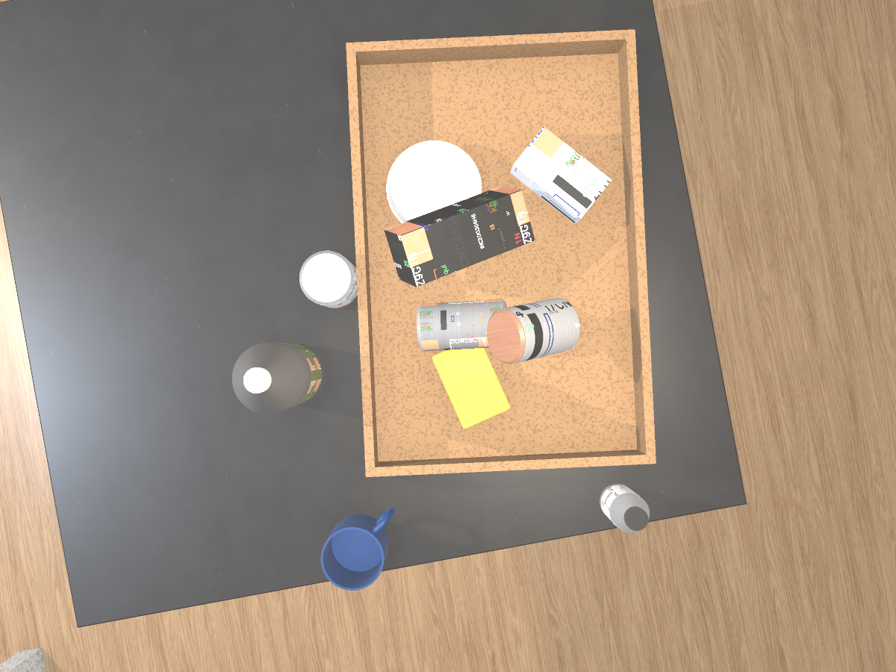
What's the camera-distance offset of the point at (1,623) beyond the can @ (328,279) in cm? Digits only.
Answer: 94
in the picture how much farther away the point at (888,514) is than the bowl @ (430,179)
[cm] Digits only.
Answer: 84
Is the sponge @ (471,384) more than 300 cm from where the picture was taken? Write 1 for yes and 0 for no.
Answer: 0
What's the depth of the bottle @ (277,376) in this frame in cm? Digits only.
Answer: 127
